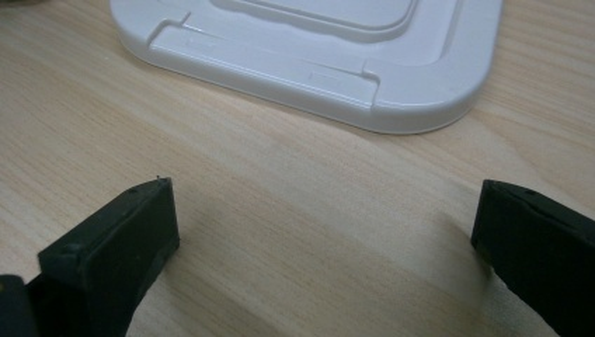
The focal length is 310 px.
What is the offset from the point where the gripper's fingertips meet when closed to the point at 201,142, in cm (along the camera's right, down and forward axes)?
(-4.4, -1.6, 0.1)

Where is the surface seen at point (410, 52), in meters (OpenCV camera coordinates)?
(0.047, -0.048, 0.127)

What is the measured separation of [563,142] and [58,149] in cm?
18.8

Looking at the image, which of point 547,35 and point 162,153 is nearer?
point 162,153

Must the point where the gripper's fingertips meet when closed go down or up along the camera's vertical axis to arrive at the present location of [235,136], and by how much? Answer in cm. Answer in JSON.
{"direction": "up", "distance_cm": 1.8}

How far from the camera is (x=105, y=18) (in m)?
0.146

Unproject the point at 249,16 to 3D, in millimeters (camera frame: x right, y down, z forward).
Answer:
(-21, -68, 136)

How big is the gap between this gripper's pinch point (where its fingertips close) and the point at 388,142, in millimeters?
30

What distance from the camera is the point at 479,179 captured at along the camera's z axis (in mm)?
106

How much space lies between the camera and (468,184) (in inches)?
4.15

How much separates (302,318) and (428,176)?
2.49 inches

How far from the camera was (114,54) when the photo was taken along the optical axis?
0.443 ft

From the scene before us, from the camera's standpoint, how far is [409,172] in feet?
0.353

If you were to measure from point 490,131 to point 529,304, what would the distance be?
68 mm

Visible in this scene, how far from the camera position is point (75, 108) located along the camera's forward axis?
0.398 feet

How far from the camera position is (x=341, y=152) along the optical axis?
0.365 feet

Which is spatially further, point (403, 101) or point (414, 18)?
point (414, 18)

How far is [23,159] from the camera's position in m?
0.111

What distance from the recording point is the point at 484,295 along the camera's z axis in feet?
0.292

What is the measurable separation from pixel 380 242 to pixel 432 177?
0.101ft

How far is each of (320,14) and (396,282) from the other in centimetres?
10.8

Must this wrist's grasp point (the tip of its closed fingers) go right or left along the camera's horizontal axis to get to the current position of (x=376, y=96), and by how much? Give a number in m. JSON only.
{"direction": "right", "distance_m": 0.019}

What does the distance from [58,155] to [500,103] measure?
0.171 metres

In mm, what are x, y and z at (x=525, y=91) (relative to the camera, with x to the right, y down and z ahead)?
(94, -31, 124)

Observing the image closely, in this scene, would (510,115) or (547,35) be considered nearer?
(510,115)
